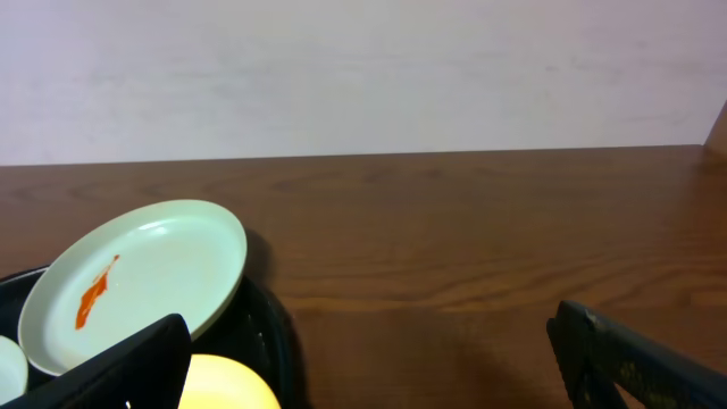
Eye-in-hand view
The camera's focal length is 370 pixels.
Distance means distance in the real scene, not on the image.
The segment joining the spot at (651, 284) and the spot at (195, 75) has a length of 628 mm.
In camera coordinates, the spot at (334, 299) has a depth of 336 mm.
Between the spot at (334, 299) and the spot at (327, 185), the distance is 231 mm.
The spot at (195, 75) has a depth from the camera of 560 mm.
